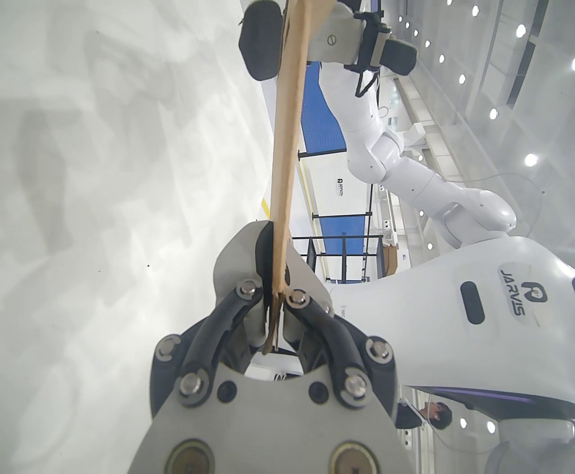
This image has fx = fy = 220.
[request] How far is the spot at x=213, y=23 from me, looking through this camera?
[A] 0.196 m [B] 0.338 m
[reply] B
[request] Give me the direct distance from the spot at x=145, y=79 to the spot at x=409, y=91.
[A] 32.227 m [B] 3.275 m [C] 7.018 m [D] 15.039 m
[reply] C
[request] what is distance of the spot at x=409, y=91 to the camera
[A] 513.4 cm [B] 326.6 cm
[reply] A
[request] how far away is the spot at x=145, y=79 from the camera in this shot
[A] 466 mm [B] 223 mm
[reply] B
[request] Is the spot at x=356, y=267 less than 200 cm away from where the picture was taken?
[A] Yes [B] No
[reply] B
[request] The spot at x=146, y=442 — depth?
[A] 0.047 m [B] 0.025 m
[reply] A
